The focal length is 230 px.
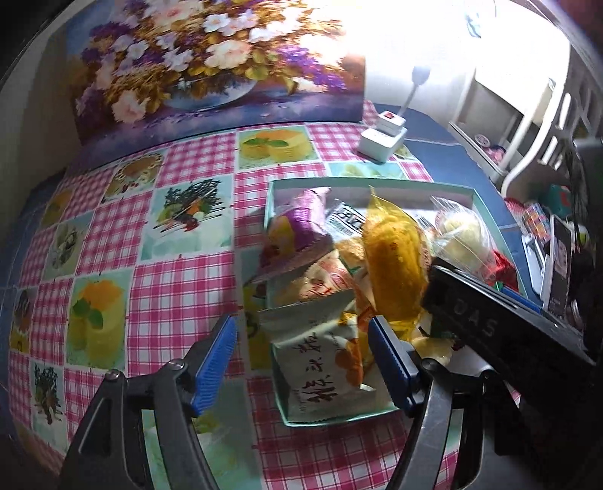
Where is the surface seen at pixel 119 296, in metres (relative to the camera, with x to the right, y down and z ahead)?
(-0.200, 0.042, 0.195)

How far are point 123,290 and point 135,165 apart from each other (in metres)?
0.254

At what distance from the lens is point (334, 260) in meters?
0.182

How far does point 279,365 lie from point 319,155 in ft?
0.931

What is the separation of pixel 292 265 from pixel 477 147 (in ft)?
1.856

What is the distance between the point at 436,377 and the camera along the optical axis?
0.212ft

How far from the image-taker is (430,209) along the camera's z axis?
26.8 cm

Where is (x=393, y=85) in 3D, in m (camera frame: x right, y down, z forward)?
(0.228, -0.425, 0.415)

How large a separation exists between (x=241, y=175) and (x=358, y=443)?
1.074 ft

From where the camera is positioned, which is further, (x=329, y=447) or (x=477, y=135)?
(x=477, y=135)

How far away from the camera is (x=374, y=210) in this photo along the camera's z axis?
0.155m

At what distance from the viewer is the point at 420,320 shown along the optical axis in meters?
0.159

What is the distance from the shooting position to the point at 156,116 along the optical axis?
302 millimetres

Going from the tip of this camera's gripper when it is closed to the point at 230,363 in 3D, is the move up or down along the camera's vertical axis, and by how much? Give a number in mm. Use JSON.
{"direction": "down", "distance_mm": 53}

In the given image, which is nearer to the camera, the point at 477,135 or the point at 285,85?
the point at 285,85

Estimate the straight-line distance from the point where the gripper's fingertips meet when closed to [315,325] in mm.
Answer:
18

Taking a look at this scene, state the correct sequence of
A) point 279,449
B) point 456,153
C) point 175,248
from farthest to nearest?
point 456,153 → point 175,248 → point 279,449

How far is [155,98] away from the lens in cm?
27.7

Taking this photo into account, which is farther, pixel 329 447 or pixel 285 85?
pixel 285 85

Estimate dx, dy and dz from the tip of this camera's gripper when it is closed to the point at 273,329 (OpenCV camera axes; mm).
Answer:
(-17, 12, 17)

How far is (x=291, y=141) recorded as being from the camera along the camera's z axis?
33.3 cm

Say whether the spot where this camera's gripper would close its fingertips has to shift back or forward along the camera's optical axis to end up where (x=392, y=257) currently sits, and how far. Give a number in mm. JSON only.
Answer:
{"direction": "forward", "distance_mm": 23}

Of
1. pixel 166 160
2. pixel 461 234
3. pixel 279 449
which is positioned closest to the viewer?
pixel 279 449

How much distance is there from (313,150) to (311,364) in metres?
0.295

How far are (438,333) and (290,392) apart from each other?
0.384 ft

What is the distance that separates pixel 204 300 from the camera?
0.658 feet

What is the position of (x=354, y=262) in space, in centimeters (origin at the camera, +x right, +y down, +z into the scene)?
(4.7, 0.4, 19.5)
